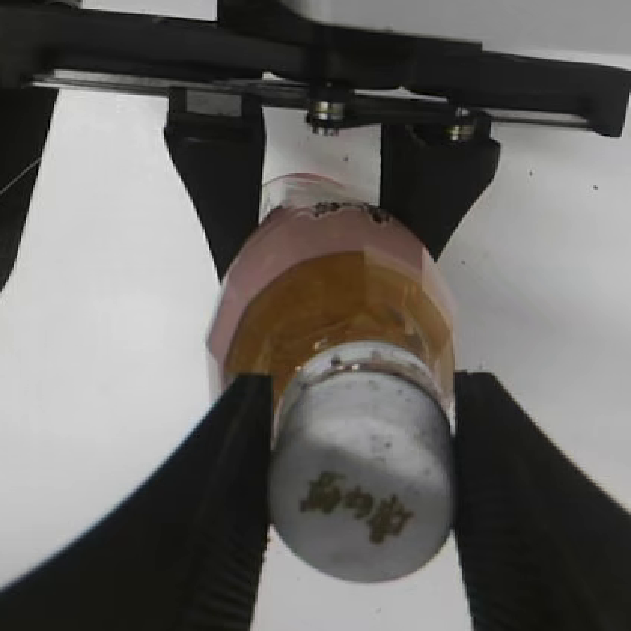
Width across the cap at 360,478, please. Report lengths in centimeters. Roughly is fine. About 3 cm across.
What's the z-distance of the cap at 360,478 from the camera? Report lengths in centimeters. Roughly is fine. 11 cm or so.
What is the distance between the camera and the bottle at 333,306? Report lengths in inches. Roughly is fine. The bottle at 333,306 sits about 6 in away.
